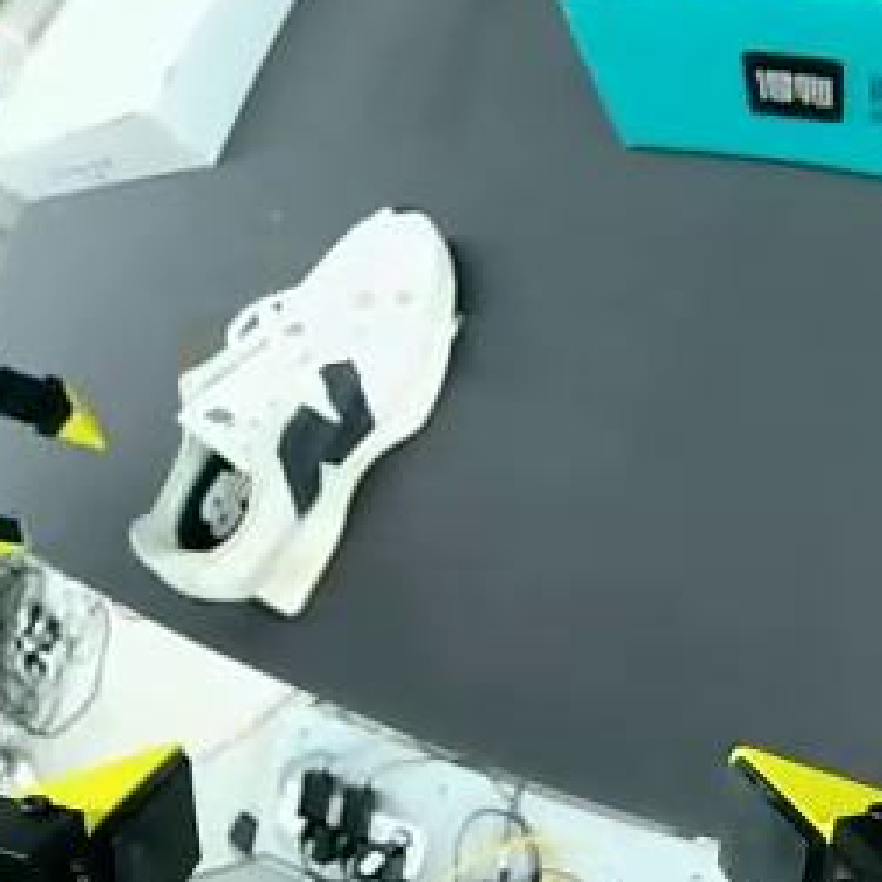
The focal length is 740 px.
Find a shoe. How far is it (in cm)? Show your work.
Position in the image: (330, 372)
Edge pixels: (221, 351), (381, 457)
Size in the image = √((381 - 221)² + (457 - 351)²) = 192 px
Actual size ≈ 12.3 cm
Depth = focal length · actual size / size in the image = 740 · 12.3 / 192 = 47.4 cm
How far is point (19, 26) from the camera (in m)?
2.997
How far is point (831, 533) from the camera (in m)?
0.371
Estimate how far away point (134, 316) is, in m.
0.640
